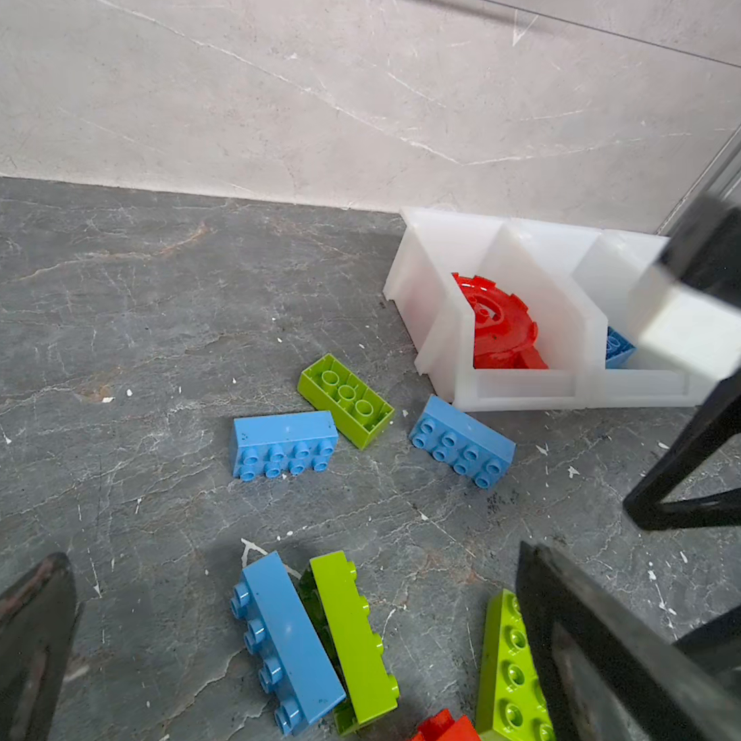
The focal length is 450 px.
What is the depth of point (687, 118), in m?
0.640
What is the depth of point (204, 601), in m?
0.233
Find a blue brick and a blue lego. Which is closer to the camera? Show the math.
Blue brick: at (296, 675), depth ≈ 19.3 cm
Blue lego: at (463, 444), depth ≈ 31.1 cm
Compare the depths: 19.3 < 31.1
Closer: blue brick
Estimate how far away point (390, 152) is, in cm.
57.3
